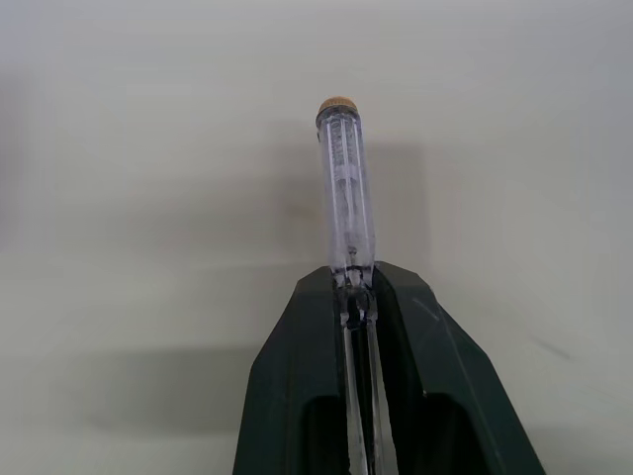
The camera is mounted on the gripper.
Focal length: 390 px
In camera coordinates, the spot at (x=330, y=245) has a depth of 9.6 cm.
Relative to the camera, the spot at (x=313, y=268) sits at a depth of 10.8 cm.
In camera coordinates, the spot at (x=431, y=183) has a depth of 12.7 cm.
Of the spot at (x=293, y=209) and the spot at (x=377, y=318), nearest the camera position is the spot at (x=377, y=318).
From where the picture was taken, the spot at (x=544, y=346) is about 10.3 cm away.
